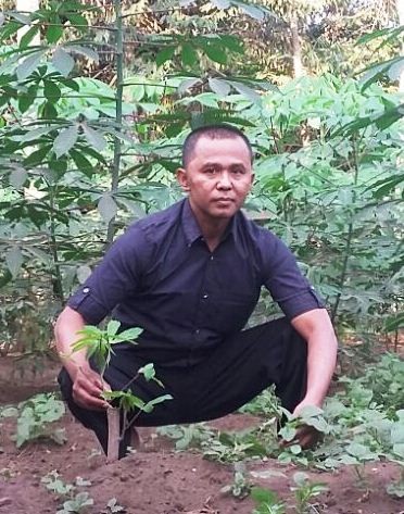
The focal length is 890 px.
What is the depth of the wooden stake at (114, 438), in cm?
226.8
